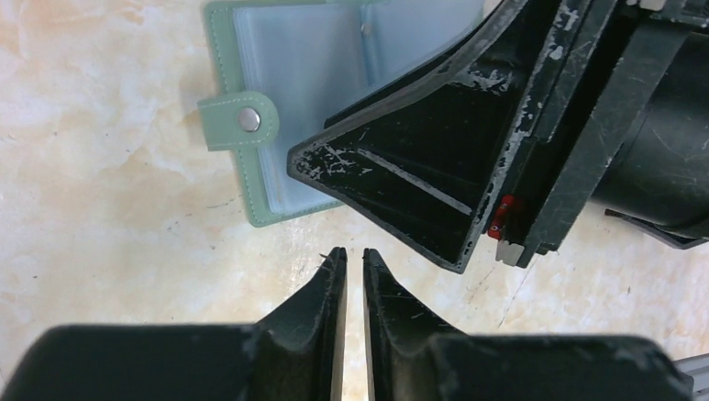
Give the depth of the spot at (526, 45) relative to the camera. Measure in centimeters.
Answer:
About 10.2 cm.
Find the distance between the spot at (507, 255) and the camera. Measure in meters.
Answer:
I'd estimate 0.129 m.
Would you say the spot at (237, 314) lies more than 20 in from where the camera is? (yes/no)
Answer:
no
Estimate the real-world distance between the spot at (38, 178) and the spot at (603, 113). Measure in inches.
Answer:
About 7.7 in, straight-line.
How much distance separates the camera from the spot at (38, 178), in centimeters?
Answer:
About 15.5 cm from the camera.
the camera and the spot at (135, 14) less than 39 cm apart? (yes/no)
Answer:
yes
